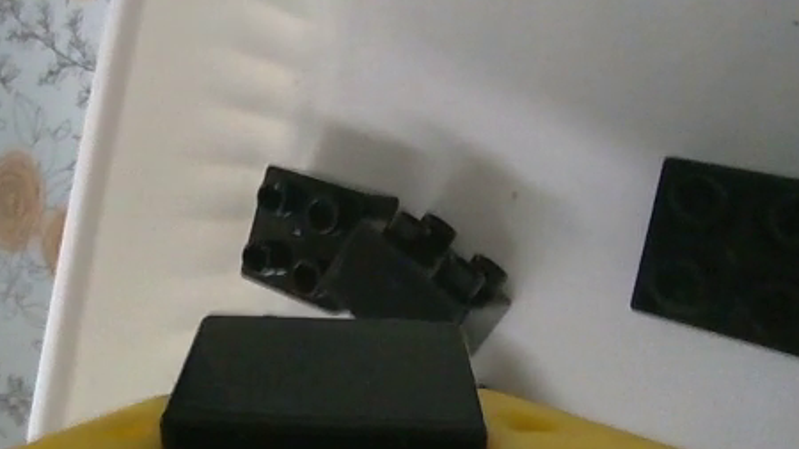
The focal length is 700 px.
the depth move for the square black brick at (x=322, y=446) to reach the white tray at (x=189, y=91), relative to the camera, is farther
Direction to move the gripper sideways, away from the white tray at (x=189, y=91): right.
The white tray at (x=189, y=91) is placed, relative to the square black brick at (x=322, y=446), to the left in this shot.
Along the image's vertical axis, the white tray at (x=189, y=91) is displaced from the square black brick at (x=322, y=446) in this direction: up.
